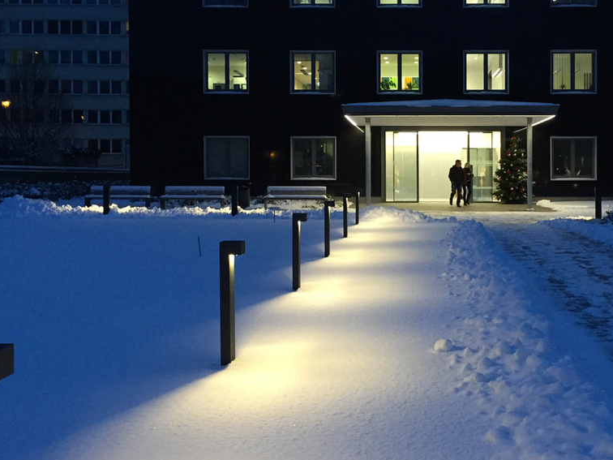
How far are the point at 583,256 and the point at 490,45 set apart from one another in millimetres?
24497

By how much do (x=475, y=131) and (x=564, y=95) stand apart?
419 centimetres

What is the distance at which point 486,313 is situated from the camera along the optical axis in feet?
28.0

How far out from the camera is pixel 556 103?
3654 cm

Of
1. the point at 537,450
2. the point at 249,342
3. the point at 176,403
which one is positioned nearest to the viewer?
the point at 537,450

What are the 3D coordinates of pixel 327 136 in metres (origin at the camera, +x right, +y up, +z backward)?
(0.89, 4.01, -37.35)

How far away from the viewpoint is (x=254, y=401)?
18.2ft

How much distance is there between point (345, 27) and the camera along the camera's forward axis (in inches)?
1457

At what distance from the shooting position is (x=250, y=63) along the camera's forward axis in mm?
37129

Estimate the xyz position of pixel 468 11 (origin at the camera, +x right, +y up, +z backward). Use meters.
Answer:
(6.91, 9.32, -36.80)

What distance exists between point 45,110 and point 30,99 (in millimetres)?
2008

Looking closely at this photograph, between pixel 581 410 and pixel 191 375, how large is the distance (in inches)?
108

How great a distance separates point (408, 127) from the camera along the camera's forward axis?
36.3m

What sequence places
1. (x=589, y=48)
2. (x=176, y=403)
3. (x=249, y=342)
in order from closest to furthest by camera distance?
(x=176, y=403) < (x=249, y=342) < (x=589, y=48)

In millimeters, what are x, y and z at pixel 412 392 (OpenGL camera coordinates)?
(702, -1075, -5753)

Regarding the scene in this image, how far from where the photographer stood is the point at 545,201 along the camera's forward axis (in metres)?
33.6

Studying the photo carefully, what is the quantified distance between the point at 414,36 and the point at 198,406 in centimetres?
3328

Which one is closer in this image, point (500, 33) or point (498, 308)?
point (498, 308)

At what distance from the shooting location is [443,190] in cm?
3638

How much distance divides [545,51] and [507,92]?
2368mm

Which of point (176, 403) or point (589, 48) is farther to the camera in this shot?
point (589, 48)

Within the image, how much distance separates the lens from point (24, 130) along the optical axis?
66928mm

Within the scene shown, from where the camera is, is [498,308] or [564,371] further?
[498,308]
